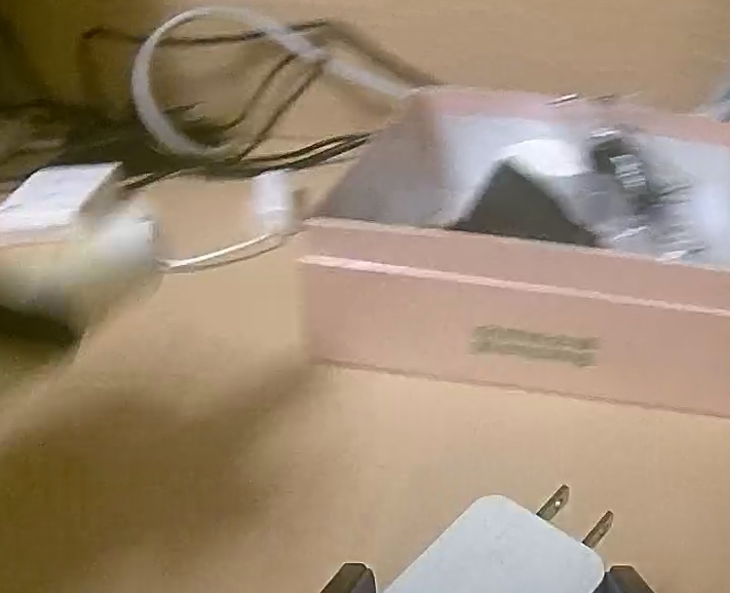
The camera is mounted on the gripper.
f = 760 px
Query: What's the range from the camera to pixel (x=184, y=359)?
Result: Approx. 339 millimeters.
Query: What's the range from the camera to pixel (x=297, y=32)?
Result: Approx. 533 millimeters.
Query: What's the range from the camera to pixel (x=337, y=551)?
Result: Approx. 238 millimeters.
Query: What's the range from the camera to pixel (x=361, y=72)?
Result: Approx. 528 millimeters.
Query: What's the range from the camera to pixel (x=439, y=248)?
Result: Approx. 287 millimeters.
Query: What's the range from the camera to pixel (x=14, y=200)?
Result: Approx. 474 millimeters.
